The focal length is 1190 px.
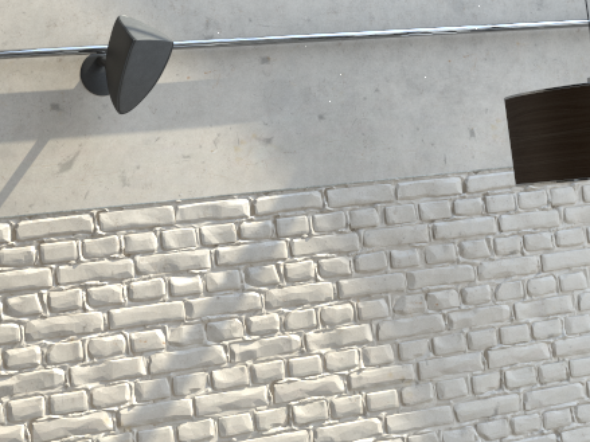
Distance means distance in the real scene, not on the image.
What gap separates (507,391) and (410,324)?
44cm

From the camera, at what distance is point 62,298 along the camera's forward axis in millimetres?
3721

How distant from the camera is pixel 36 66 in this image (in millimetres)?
3702

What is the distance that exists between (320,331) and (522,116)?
103 cm

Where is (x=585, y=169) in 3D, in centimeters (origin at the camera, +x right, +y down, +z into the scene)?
(81, -15, 345)

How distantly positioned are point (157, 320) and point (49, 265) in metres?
0.40

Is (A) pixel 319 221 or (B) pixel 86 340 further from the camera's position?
(A) pixel 319 221

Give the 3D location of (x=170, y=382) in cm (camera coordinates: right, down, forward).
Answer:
(-40, 51, 387)

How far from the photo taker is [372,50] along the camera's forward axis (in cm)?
419

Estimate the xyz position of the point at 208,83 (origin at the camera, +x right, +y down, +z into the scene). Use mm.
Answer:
(-285, -455, 3939)

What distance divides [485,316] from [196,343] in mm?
1078

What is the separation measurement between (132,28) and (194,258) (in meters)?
0.81

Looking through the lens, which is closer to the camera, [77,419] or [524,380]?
[77,419]

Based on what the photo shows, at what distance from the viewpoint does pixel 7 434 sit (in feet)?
12.0

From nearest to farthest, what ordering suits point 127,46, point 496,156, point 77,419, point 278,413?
1. point 127,46
2. point 77,419
3. point 278,413
4. point 496,156

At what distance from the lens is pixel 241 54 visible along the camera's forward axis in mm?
3988

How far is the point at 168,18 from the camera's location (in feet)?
12.7

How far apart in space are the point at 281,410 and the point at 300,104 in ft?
3.34

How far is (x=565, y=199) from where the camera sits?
4.50 m

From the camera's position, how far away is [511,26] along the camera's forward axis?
4.37 metres

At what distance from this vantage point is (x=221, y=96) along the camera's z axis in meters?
3.95

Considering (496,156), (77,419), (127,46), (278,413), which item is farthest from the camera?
(496,156)

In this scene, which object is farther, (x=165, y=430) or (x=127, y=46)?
(x=165, y=430)
